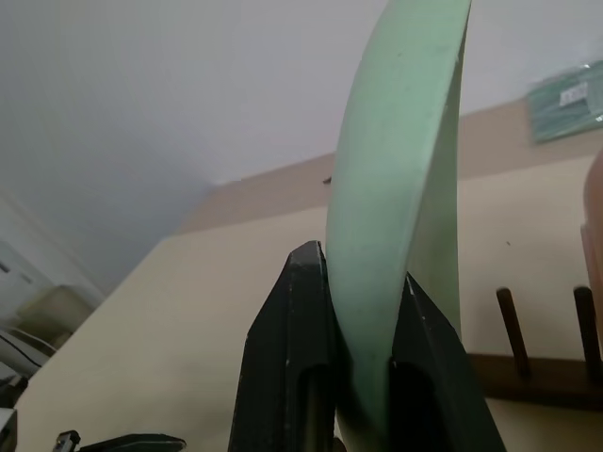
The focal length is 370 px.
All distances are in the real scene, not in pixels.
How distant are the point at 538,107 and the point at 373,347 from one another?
21.03 inches

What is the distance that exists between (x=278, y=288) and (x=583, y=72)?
58.3cm

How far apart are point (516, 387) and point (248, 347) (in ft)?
0.783

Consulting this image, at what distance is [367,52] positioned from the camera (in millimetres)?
73

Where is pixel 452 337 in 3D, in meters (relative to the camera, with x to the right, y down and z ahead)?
(0.026, 0.018, 0.061)

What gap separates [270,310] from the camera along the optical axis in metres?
0.066

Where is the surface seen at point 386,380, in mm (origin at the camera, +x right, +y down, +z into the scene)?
(15, 25, 61)

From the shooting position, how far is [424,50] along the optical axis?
6.2cm

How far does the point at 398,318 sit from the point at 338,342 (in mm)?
11

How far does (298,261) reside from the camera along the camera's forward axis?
77mm

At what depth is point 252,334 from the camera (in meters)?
0.063

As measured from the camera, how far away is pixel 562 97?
453mm

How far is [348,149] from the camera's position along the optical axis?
0.219ft

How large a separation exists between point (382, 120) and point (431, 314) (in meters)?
0.034

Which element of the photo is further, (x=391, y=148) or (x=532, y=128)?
(x=532, y=128)

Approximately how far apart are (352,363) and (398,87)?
0.155 ft

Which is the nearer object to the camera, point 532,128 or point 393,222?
point 393,222

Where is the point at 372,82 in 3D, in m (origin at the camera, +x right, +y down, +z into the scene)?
(0.014, -0.026, 0.067)

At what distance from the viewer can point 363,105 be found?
6.7cm

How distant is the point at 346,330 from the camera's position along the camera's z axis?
63 mm

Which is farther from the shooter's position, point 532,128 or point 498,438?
point 532,128
